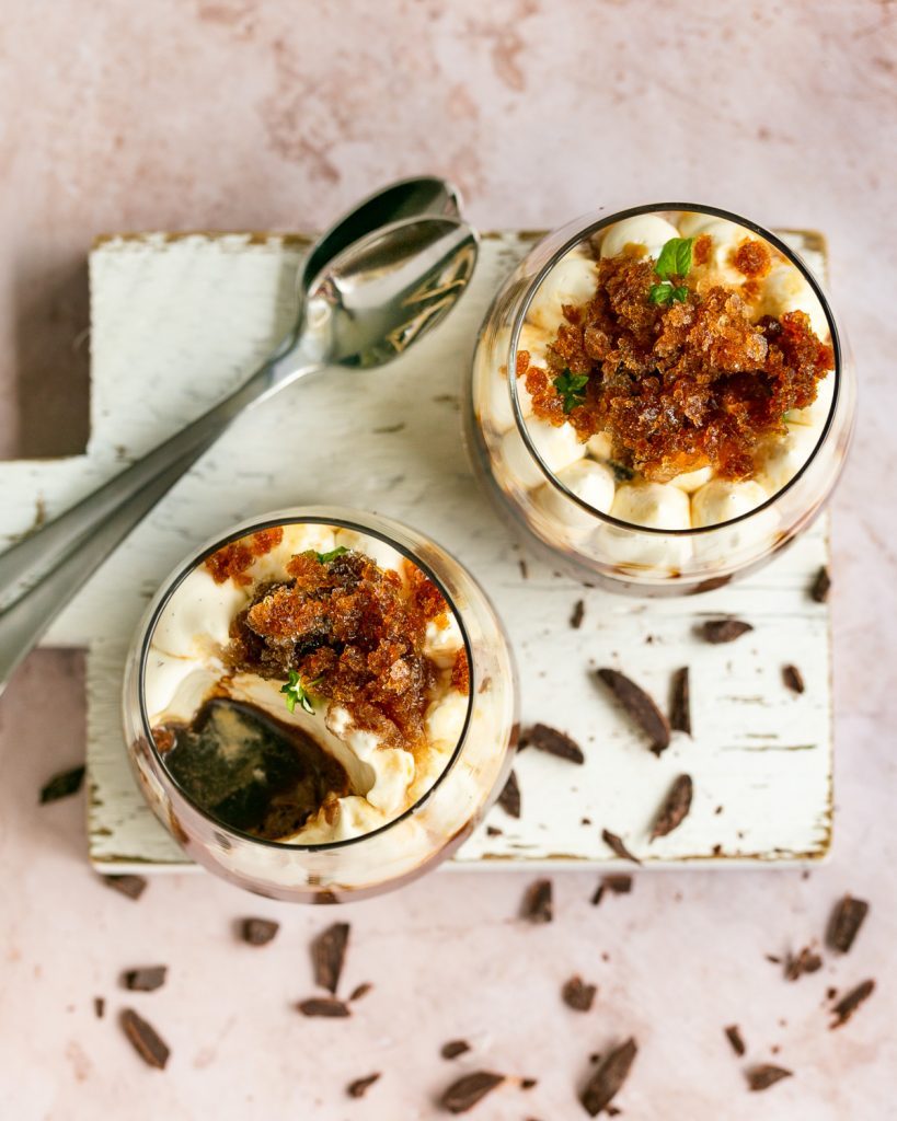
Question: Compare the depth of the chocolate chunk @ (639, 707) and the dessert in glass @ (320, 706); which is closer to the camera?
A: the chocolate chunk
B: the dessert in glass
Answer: B

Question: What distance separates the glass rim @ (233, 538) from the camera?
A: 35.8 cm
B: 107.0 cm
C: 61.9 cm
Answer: A

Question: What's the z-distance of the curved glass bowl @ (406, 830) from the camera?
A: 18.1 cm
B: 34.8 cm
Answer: B

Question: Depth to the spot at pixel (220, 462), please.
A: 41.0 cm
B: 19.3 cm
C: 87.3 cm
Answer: A

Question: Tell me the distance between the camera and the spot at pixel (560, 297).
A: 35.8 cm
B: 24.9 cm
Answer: A

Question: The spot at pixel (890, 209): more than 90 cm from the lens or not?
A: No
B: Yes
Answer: A

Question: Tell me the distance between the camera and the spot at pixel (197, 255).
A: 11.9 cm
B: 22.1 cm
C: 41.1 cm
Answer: C

